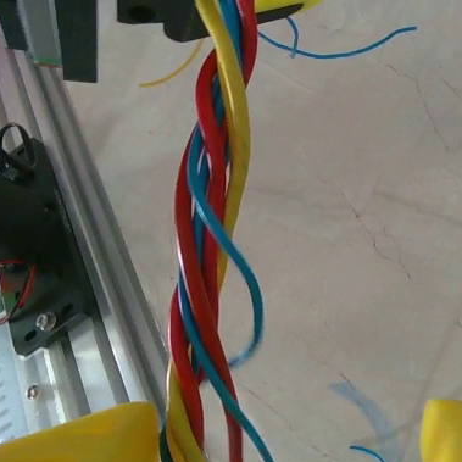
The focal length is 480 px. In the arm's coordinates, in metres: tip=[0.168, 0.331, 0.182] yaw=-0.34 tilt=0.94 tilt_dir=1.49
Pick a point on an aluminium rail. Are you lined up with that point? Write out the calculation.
Aluminium rail: at (115, 307)
Going straight down, the gripper lands at: (400, 451)
Gap right in the image ≈ -0.189 m
Gap up in the image ≈ 0.096 m
Image right, in the arm's axes = (cos(yaw), sin(yaw)) = (cos(-0.34), sin(-0.34)) = (0.943, -0.333)
Image up, in the arm's axes = (-sin(yaw), cos(yaw)) = (0.333, 0.943)
Move = gap right × image right + gap up × image up = -0.189 × (0.943, -0.333) + 0.096 × (0.333, 0.943) = (-0.146, 0.153) m
Target = tip + move = (0.168, 0.331) + (-0.146, 0.153) = (0.022, 0.484) m
Length of the move = √((-0.146)² + 0.153²) = 0.211 m
Lined up (within 0.02 m)? 0.211 ≥ 0.02, so no
